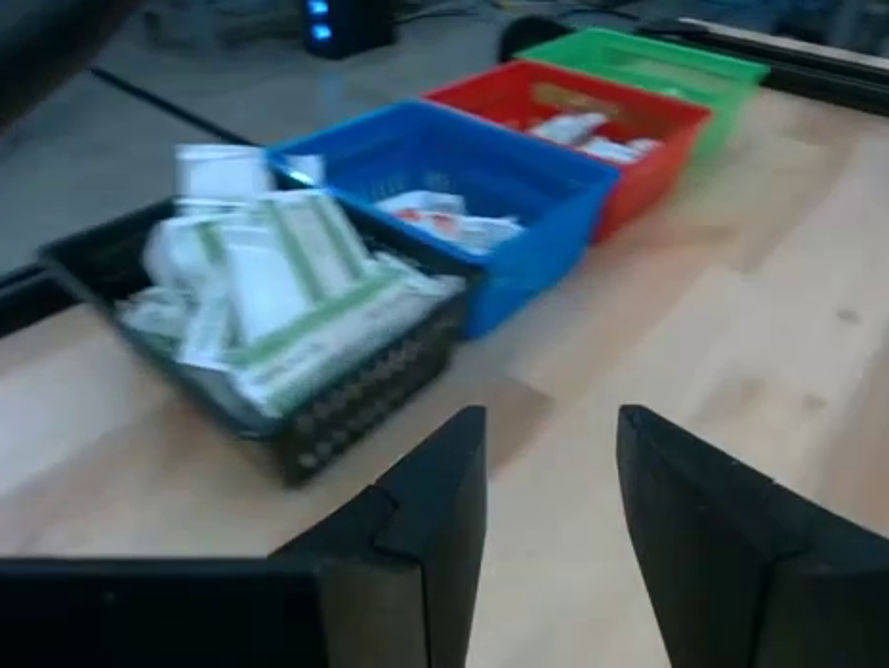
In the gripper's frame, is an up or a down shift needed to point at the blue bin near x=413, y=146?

It's up.

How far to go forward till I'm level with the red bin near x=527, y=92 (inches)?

The red bin near x=527, y=92: 15.3 inches.

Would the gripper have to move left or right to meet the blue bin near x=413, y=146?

Left.

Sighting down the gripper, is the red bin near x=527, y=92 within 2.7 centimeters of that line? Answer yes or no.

no

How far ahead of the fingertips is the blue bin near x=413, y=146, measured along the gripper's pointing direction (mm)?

Around 302 millimeters to go.

